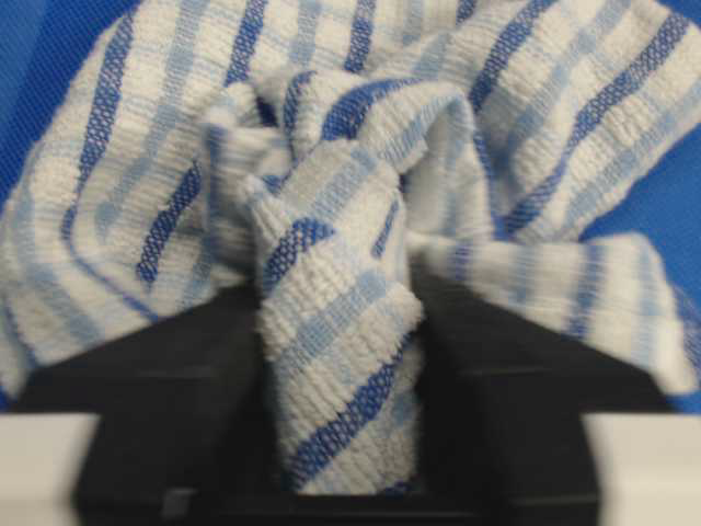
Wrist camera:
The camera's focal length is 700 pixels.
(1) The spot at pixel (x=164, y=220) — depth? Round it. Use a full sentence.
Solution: The range from the camera to the spot at pixel (x=164, y=220) is 6 inches.
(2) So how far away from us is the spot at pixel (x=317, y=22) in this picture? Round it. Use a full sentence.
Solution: The camera is separated from the spot at pixel (x=317, y=22) by 7 inches.
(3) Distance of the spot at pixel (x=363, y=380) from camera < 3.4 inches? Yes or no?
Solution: no
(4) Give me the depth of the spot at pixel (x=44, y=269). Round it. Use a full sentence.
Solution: The distance from the camera to the spot at pixel (x=44, y=269) comes out to 6 inches.
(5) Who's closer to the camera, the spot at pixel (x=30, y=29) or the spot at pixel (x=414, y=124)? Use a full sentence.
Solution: From the camera's viewpoint, the closer of the spot at pixel (x=30, y=29) and the spot at pixel (x=414, y=124) is the spot at pixel (x=414, y=124).
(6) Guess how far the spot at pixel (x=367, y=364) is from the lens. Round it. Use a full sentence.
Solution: Along the camera's viewing axis, the spot at pixel (x=367, y=364) is 4 inches out.
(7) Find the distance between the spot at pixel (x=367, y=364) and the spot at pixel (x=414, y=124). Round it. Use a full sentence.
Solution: A straight line from the spot at pixel (x=367, y=364) to the spot at pixel (x=414, y=124) would be 2 inches long.
